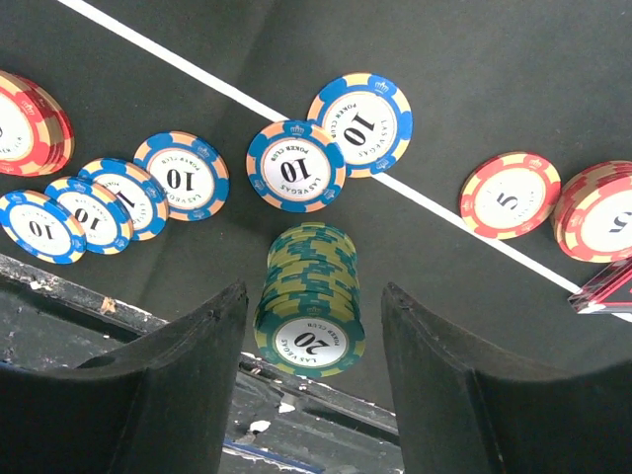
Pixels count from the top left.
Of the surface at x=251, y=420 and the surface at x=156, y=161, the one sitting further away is the surface at x=251, y=420.
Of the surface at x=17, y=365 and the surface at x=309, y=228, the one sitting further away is the surface at x=17, y=365.
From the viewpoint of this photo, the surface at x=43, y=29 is 13 centimetres away.
